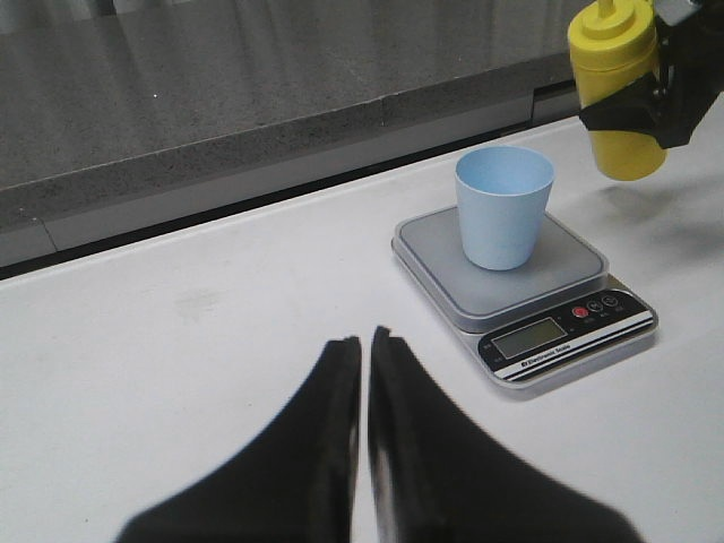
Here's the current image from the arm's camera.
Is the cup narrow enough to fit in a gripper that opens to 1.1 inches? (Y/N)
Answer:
N
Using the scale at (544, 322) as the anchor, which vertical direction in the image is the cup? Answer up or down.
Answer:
up
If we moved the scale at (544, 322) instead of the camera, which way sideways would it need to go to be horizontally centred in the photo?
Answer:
left
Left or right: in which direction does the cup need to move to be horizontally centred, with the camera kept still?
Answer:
left
